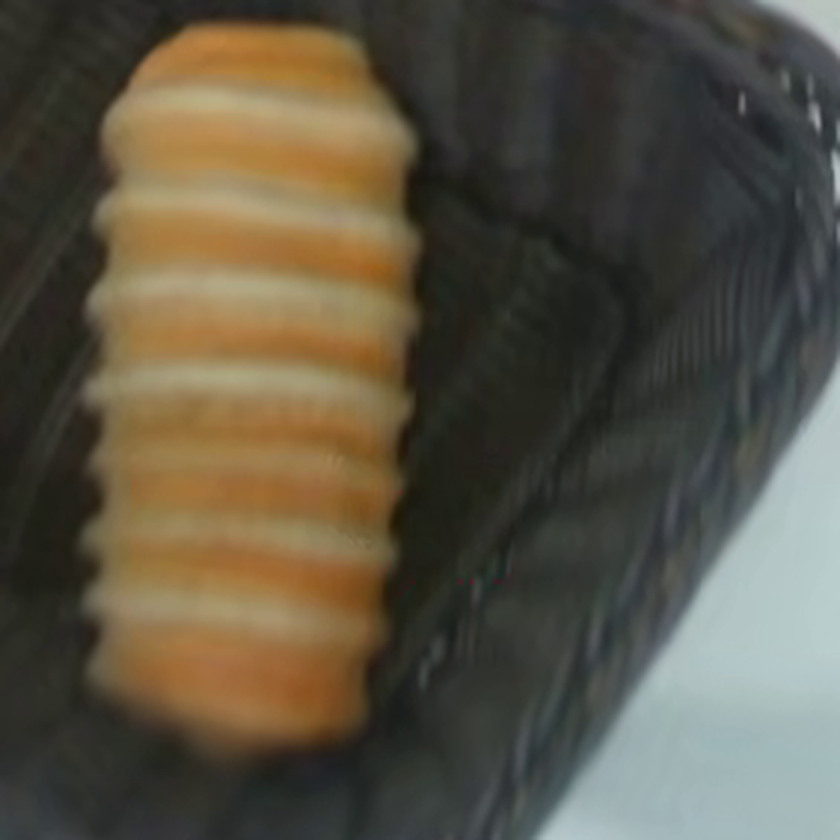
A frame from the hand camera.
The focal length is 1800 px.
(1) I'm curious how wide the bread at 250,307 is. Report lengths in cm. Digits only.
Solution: 6.2
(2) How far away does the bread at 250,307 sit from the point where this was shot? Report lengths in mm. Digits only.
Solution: 347
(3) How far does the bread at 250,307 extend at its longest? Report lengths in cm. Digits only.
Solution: 14.4
